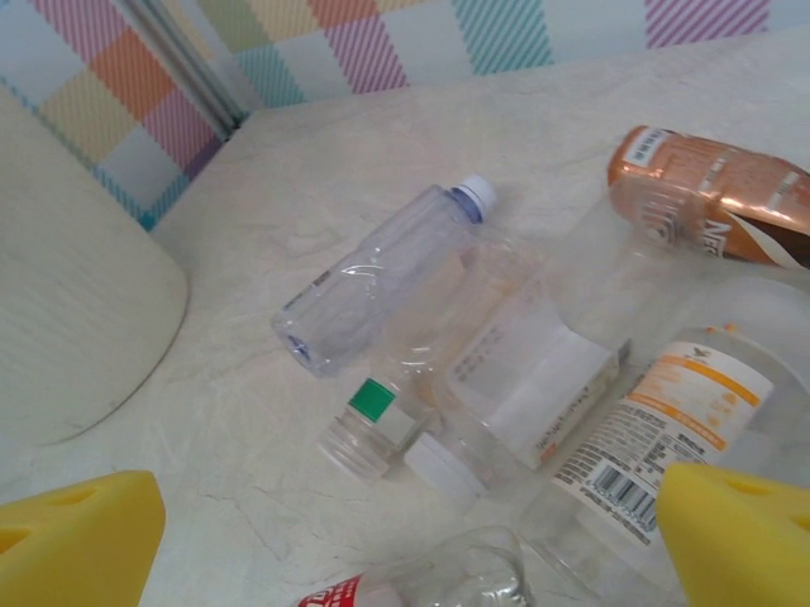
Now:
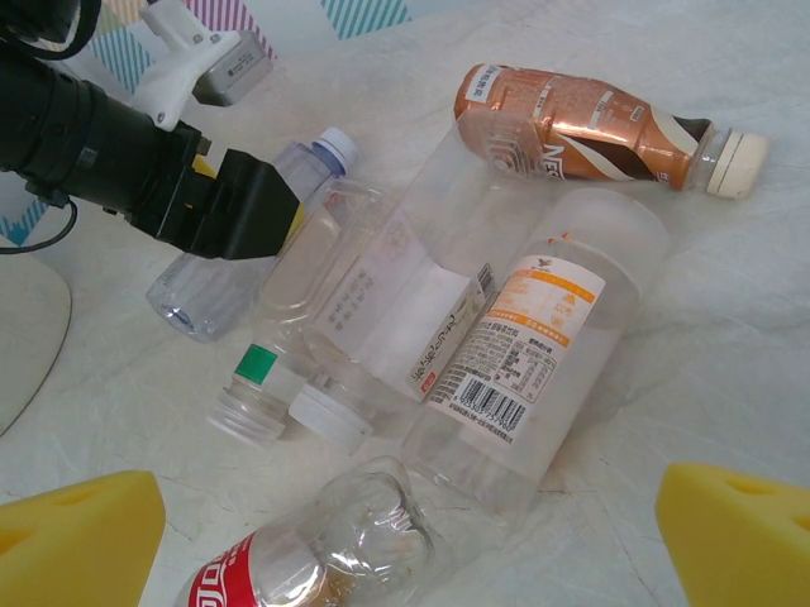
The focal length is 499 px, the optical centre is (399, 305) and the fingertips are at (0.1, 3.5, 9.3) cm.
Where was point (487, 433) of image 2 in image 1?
[622, 528]
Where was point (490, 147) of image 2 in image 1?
[643, 214]
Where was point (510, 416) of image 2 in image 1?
[650, 516]
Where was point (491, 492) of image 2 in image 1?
[615, 592]
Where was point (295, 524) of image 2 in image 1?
[402, 582]
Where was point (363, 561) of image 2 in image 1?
out of view
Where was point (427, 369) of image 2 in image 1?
[550, 440]
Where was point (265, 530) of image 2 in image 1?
[368, 579]
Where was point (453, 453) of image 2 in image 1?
[579, 540]
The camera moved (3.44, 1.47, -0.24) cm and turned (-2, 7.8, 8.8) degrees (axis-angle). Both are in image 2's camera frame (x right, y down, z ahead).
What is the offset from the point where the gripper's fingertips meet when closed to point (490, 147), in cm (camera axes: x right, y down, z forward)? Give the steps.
In image 1: (643, 214)
Lens distortion: small
Corrected for the turn = (643, 214) rotated by (2, -7.8, -8.8) degrees = (548, 171)
Disparity in x = 548 - 490 = 58 px
Pixels from centre = 548 - 399 = 149 px
Depth = (focal length * move right - pixels from centre * move ahead) / disparity = (499 * 3.44 - 149 * (-0.24)) / 58 = (1716.56 - (-35.76)) / 58 = 1752.32 / 58 = 30.2 cm
Right of the camera = (x - centre x) * depth / focal length = (490 - 399) * 30.2 / 499 = 5.5 cm
Down from the camera = (y - centre y) * depth / focal length = (147 - 305) * 30.2 / 499 = -9.6 cm
From the fingertips = (right, down, depth) - fingertips = (5.5, -9.6, 30.2) - (0.1, 3.5, 9.3) = (5.4, -13.1, 20.9) cm
Would the fingertips close on that exact spot? no
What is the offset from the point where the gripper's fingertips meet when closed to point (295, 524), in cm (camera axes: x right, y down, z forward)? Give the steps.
In image 1: (402, 582)
Lens distortion: small
Corrected for the turn = (402, 582) rotated by (2, -7.8, -8.8) degrees = (375, 562)
Disparity in x = 375 - 295 = 80 px
Pixels from centre = 375 - 399 = -24 px
Depth = (focal length * move right - pixels from centre * move ahead) / disparity = (499 * 3.44 - (-24) * (-0.24)) / 80 = (1716.56 - 5.76) / 80 = 1710.8 / 80 = 21.4 cm
Right of the camera = (x - centre x) * depth / focal length = (295 - 399) * 21.4 / 499 = -4.5 cm
Down from the camera = (y - centre y) * depth / focal length = (524 - 305) * 21.4 / 499 = 9.4 cm
From the fingertips = (right, down, depth) - fingertips = (-4.5, 9.4, 21.4) - (0.1, 3.5, 9.3) = (-4.6, 5.9, 12.1) cm
Would the fingertips close on that exact spot? no
